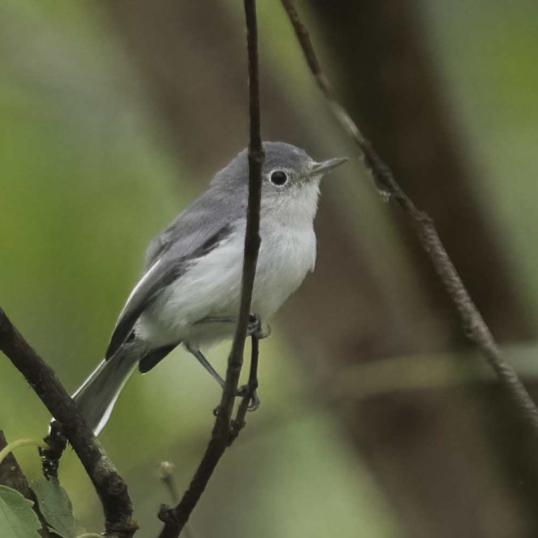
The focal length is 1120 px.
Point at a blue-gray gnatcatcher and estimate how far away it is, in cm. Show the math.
Position in the image: (213, 269)
Opposite edges: (83, 412), (330, 160)
Apparent span = sqrt((330 - 83)^2 + (412 - 160)^2) = 353 px
Real span: about 9.0 cm
Depth = focal length * real span / apparent span = 1120 * 9.0 / 353 = 28.6 cm
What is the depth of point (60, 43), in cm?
32.0
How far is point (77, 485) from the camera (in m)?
0.286
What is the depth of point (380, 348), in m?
0.300
